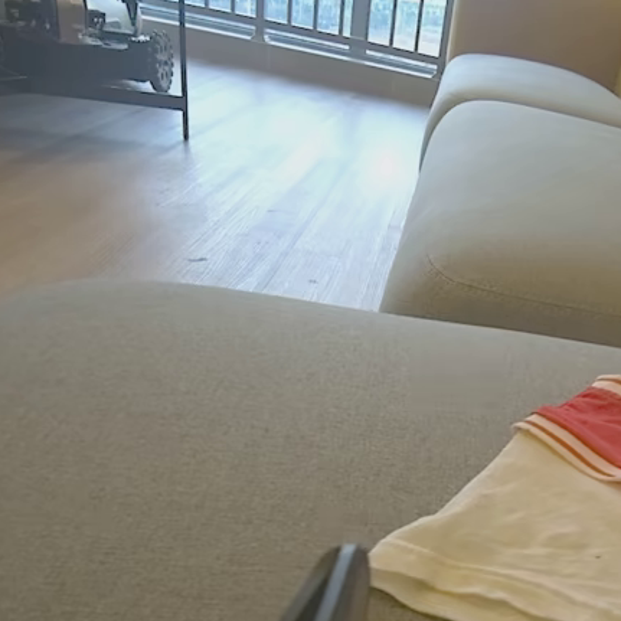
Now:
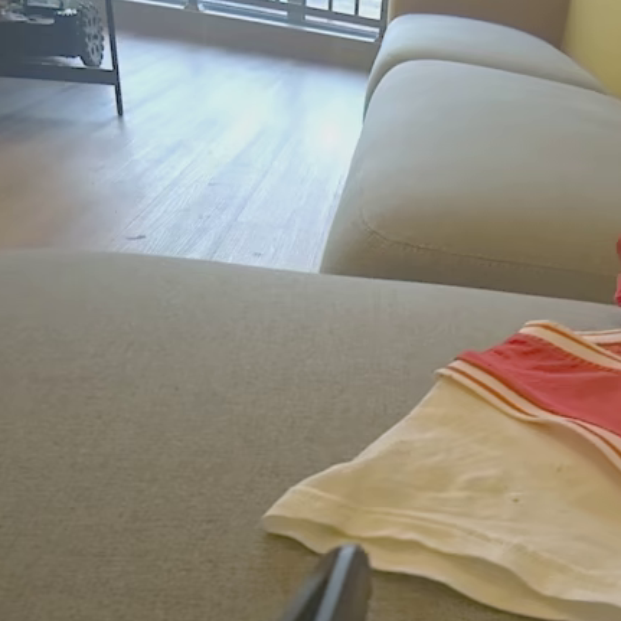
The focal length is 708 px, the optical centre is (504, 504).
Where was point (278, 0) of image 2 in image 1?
[341, 34]
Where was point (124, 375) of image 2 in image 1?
[215, 413]
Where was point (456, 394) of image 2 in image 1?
[533, 447]
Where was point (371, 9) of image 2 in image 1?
[430, 46]
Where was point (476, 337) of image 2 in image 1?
[549, 389]
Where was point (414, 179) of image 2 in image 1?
[479, 221]
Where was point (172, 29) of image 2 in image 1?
[238, 58]
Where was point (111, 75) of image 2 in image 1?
[179, 101]
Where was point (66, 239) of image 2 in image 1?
[130, 258]
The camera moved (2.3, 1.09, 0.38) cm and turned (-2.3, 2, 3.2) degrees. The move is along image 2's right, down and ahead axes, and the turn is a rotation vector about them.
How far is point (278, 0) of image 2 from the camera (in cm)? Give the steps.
Same point in image 1: (341, 34)
Lens distortion: too large to triangulate
Depth by eye ≈ 333.4 cm
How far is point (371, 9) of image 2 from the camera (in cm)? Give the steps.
Same point in image 1: (430, 46)
Lens distortion: too large to triangulate
Depth by eye ≈ 339.0 cm
